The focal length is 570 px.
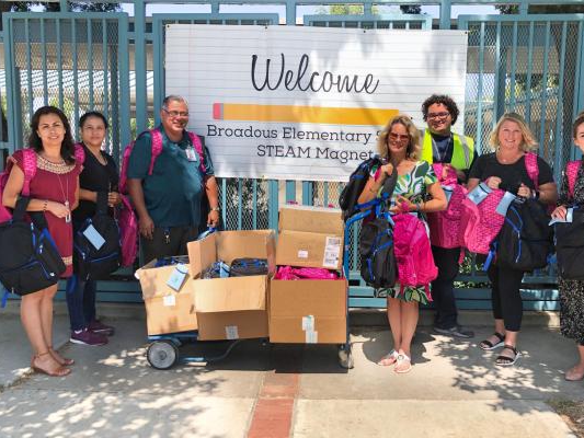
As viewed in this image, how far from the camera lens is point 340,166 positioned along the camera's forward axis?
496 cm

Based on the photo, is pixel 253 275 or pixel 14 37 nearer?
pixel 253 275

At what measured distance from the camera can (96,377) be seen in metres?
3.97

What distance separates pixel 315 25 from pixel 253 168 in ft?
4.42

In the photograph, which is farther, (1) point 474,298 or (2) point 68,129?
(1) point 474,298

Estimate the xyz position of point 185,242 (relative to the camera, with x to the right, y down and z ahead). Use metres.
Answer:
(-0.86, 0.19, 4.62)

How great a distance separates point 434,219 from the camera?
14.6ft

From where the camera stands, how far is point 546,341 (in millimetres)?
4645

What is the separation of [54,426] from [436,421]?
222cm

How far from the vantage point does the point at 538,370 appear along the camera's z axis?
404cm

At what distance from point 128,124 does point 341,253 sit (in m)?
2.41

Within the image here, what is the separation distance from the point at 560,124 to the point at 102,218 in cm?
392

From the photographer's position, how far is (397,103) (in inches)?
191

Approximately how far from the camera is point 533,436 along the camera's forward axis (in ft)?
10.3

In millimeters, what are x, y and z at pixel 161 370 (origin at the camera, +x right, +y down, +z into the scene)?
(-930, 1083, 4063)

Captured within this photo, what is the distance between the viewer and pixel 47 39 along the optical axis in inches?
204

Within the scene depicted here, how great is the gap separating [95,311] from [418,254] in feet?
9.86

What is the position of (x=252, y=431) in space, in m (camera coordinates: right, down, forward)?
(-0.22, 1.21, 3.22)

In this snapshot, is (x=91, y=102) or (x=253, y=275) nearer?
(x=253, y=275)

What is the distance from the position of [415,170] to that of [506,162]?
2.48 ft

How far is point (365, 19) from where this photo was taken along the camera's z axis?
486 centimetres
